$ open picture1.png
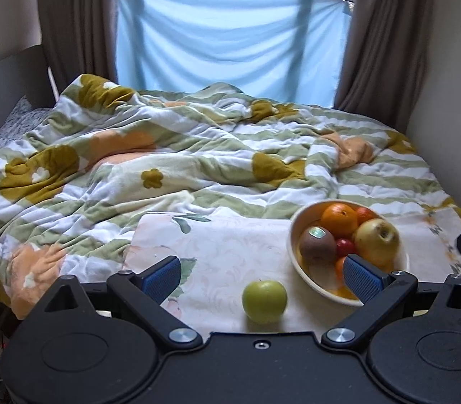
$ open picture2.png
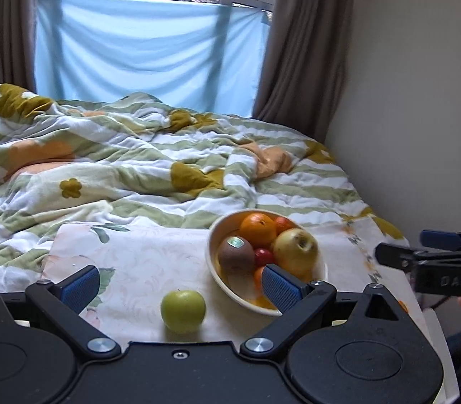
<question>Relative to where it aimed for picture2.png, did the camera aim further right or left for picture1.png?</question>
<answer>left</answer>
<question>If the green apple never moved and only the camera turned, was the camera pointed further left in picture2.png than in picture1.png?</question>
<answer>no</answer>
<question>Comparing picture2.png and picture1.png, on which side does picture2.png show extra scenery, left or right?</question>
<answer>right</answer>
